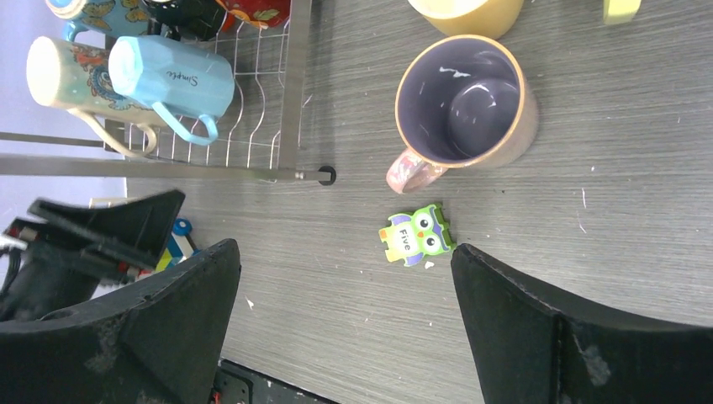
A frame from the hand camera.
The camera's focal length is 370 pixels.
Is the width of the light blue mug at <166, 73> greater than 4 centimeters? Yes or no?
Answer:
Yes
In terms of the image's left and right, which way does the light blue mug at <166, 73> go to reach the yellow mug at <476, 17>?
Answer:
right
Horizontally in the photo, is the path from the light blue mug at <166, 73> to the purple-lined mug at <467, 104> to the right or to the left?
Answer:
right
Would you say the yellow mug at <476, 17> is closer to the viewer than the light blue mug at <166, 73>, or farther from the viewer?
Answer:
closer
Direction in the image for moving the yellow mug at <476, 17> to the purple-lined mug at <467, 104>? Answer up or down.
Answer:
down
